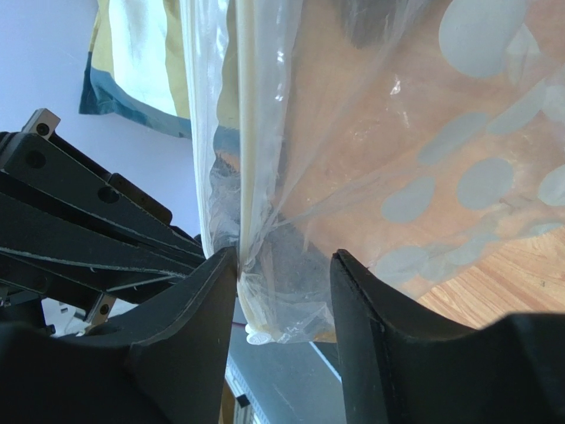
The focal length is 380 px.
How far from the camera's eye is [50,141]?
0.172 m

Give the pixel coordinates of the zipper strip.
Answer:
(246, 133)

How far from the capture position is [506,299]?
0.320 meters

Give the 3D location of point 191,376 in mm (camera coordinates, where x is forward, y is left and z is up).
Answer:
(77, 18, -33)

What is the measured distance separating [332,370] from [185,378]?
0.548m

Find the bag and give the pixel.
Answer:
[477,159]

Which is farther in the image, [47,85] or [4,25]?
[47,85]

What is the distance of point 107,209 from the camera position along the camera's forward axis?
0.175 metres

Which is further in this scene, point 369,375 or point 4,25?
point 4,25

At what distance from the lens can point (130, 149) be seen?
2.545ft

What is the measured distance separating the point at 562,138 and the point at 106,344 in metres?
0.300

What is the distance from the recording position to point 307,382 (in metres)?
0.654

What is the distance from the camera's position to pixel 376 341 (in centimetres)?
6.9

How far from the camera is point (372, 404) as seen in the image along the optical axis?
7.3cm

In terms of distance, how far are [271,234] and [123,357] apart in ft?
0.333

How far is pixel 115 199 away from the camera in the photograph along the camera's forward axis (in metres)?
0.179

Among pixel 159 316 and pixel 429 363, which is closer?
pixel 429 363

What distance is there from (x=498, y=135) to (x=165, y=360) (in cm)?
26.8

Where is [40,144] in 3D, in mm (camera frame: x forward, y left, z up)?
(163, 105, 29)
